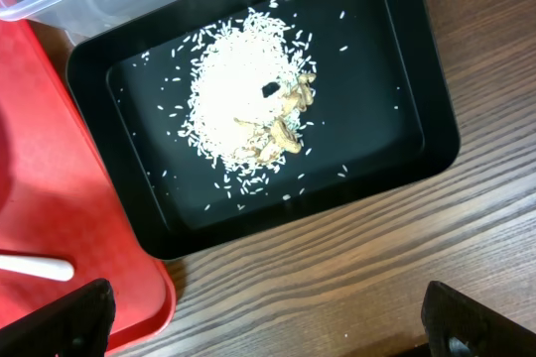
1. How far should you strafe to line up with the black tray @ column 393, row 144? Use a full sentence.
The off-center distance of the black tray from the gripper centerline is 4.2 inches to the right.
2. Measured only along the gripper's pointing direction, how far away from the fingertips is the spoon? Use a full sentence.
The approach depth from the fingertips to the spoon is about 6.9 inches.
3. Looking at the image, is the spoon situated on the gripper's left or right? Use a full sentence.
To center on the spoon, the arm must translate left.
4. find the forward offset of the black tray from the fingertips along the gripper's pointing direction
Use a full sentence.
In the gripper's forward direction, the gap from the tips to the black tray measures 7.7 inches.
